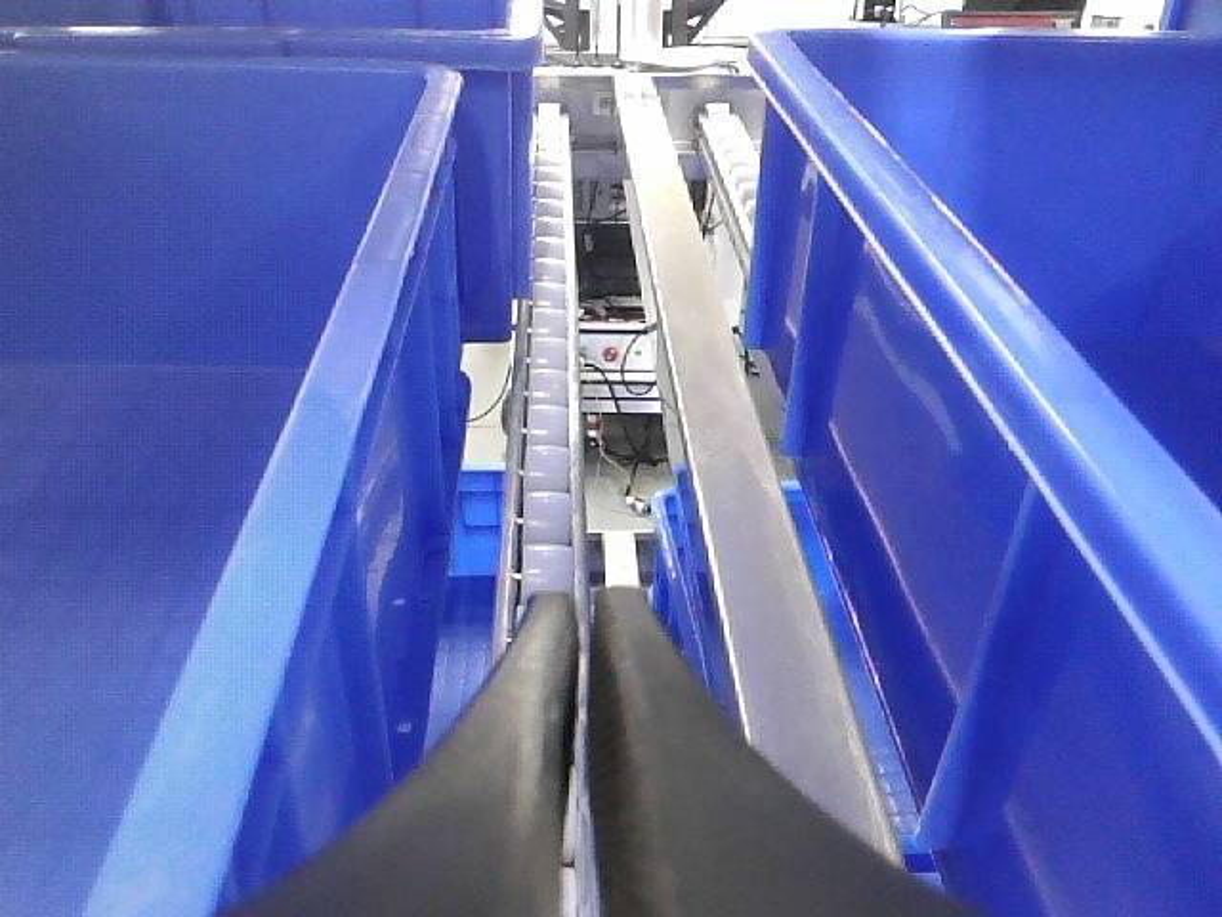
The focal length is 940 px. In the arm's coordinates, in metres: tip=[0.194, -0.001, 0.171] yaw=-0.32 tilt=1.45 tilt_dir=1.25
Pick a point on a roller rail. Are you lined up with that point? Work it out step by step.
Roller rail: pixel (550, 381)
Where the gripper would land if lowered straight down: (590, 716)
Gap right in the image ≈ -0.012 m
Gap up in the image ≈ 0.380 m
Image right, in the arm's axes = (cos(yaw), sin(yaw)) = (cos(-0.32), sin(-0.32)) = (0.949, -0.315)
Image up, in the arm's axes = (-sin(yaw), cos(yaw)) = (0.315, 0.949)
Move = gap right × image right + gap up × image up = -0.012 × (0.949, -0.315) + 0.380 × (0.315, 0.949) = (0.108, 0.364) m
Goal = tip + move = (0.194, -0.001) + (0.108, 0.364) = (0.302, 0.363) m
Distance to move = √(0.108² + 0.364²) = 0.380 m
Lined up (within 0.02 m)? 0.380 ≥ 0.02, so no
